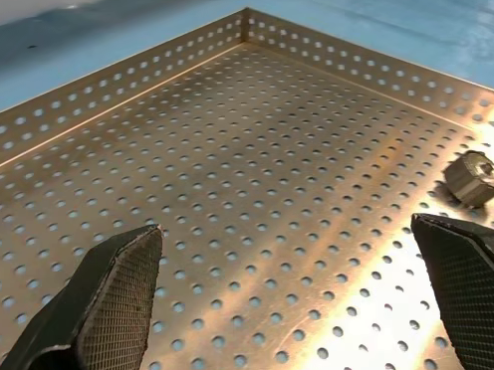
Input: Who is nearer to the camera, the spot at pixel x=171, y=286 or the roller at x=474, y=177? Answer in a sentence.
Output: The spot at pixel x=171, y=286 is the nearer one.
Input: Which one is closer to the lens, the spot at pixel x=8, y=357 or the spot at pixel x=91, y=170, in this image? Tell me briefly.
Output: Should be the spot at pixel x=8, y=357.
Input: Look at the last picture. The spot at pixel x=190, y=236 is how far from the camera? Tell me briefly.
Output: Looks like 260 mm.
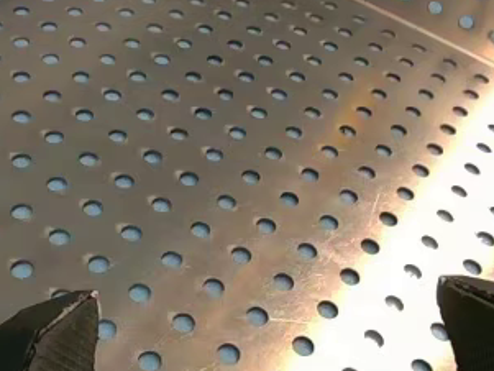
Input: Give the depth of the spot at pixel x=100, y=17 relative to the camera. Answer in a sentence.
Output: The spot at pixel x=100, y=17 sits about 293 mm away.
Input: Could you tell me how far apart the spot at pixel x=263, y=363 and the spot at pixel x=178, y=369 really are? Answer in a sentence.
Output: I'd say 26 mm.
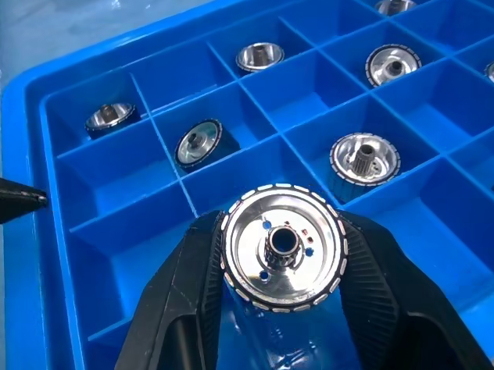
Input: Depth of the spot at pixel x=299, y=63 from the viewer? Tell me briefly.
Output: 190 mm from the camera.
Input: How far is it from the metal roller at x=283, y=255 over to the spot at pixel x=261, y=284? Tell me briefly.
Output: ~11 mm
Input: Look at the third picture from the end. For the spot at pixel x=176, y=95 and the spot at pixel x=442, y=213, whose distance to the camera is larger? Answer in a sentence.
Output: That's the spot at pixel x=176, y=95.
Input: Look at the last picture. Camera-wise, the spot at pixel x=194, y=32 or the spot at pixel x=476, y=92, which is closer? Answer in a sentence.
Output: It's the spot at pixel x=476, y=92.
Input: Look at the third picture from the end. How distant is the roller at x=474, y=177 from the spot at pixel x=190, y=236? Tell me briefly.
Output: roughly 199 mm
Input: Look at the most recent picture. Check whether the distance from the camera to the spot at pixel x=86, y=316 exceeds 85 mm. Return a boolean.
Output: True
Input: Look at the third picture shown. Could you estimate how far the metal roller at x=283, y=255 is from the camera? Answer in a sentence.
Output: I'd estimate 83 mm.
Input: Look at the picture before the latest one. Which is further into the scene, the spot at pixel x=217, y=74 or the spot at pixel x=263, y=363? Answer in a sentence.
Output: That would be the spot at pixel x=217, y=74.
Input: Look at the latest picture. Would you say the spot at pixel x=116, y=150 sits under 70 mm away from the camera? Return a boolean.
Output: False
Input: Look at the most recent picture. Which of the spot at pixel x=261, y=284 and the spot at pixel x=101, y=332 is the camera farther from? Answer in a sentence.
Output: The farther one is the spot at pixel x=101, y=332.
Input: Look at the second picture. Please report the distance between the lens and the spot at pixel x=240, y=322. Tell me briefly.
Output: 204 mm, roughly.
